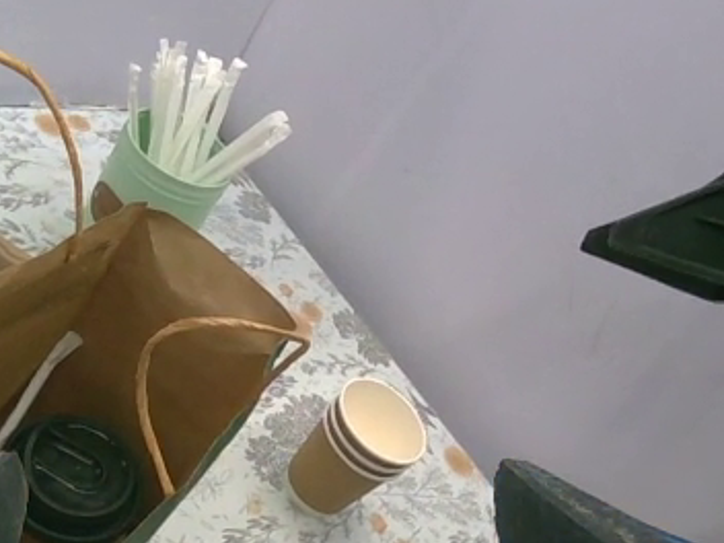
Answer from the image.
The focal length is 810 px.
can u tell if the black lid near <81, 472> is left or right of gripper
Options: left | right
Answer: left
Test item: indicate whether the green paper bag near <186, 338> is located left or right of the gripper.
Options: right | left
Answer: left
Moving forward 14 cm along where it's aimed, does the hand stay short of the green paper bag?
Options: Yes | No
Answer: Yes
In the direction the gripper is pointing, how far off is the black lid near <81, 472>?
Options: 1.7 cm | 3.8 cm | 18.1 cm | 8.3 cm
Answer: 18.1 cm
